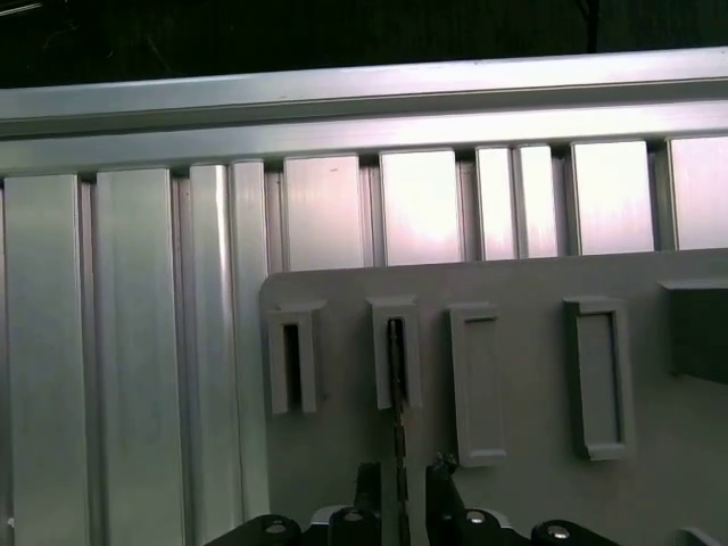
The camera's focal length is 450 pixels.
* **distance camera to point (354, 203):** 18 cm
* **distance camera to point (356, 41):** 99 cm
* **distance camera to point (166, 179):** 18 cm
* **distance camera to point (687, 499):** 18 cm
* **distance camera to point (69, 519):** 18 cm
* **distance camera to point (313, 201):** 18 cm
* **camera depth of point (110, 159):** 18 cm
